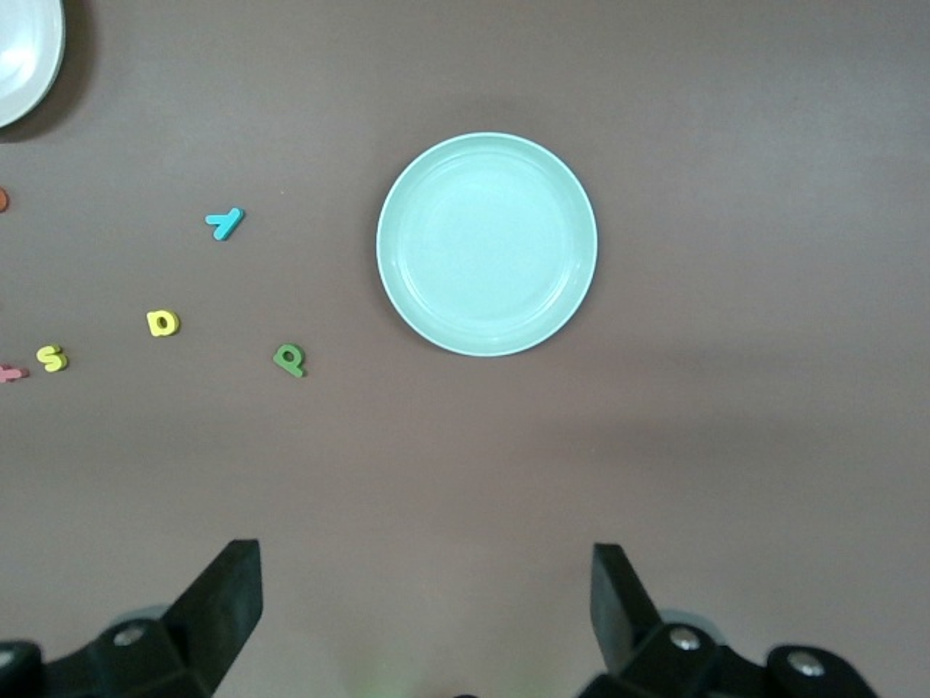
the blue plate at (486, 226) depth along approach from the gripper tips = 375 mm
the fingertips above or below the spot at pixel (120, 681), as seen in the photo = above
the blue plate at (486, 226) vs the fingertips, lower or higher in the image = higher
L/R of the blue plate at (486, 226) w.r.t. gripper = right
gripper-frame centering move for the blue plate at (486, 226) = right by 31 mm; up by 133 mm
